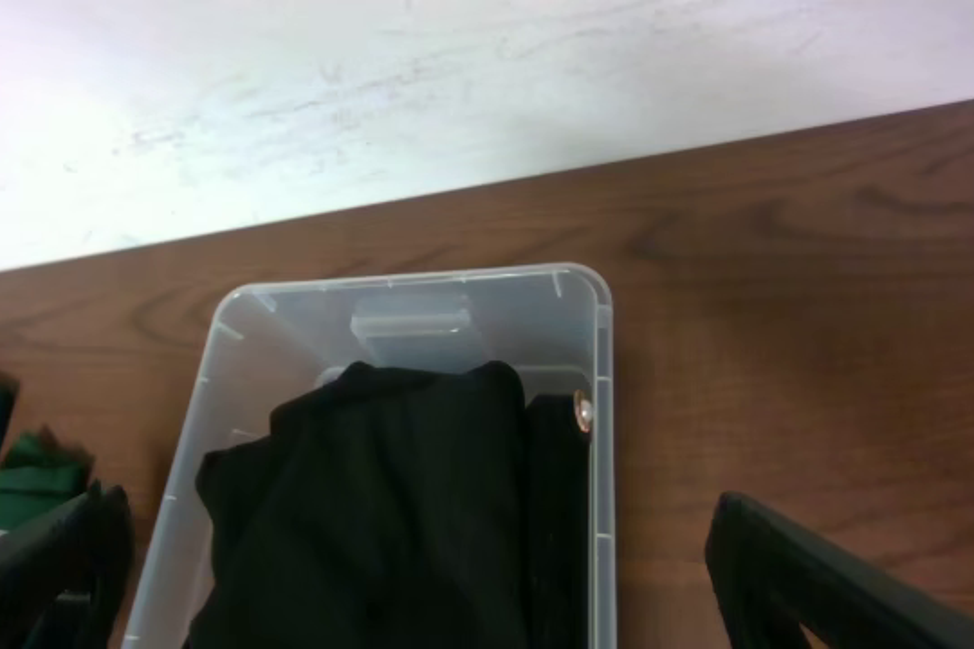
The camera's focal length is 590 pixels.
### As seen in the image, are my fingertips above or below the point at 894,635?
Above.

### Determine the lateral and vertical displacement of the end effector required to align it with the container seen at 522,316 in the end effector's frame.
0.068 m right / 0.091 m down.

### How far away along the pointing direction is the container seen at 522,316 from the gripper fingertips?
0.294 m.

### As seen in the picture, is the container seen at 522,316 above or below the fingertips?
Above.

